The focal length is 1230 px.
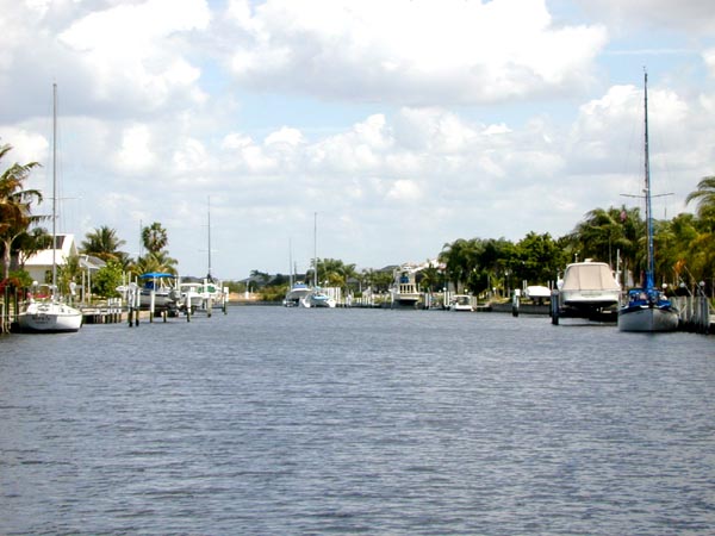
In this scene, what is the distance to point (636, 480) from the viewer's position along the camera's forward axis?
22906mm

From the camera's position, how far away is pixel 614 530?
18906mm

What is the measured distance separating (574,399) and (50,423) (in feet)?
51.3

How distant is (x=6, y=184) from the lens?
74.8 m

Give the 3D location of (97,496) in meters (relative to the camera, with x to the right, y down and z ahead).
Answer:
(-4.55, 3.99, 21.47)

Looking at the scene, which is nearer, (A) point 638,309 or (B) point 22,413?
(B) point 22,413

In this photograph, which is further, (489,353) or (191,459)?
(489,353)

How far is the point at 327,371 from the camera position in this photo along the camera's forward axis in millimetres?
49062

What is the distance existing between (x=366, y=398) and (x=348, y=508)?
16865 millimetres

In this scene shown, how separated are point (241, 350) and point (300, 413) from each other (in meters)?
33.4

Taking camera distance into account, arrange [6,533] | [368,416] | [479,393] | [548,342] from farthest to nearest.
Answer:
[548,342] > [479,393] > [368,416] > [6,533]

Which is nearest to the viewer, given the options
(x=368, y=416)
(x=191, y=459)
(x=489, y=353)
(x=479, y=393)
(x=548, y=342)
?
(x=191, y=459)

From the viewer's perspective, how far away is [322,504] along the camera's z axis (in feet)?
68.1

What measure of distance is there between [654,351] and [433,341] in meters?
21.0

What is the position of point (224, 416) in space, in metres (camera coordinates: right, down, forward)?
(-3.52, 3.93, 32.56)

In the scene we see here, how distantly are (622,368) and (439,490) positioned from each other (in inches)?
1154

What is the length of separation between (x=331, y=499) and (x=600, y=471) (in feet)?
19.2

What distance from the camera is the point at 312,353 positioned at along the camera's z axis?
63.1m

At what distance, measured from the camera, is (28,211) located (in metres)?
79.6

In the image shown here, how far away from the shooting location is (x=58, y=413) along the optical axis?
109 feet

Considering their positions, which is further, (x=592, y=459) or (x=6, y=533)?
(x=592, y=459)

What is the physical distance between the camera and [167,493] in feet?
70.9

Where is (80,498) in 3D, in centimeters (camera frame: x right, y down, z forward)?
(-479, 399, 2127)
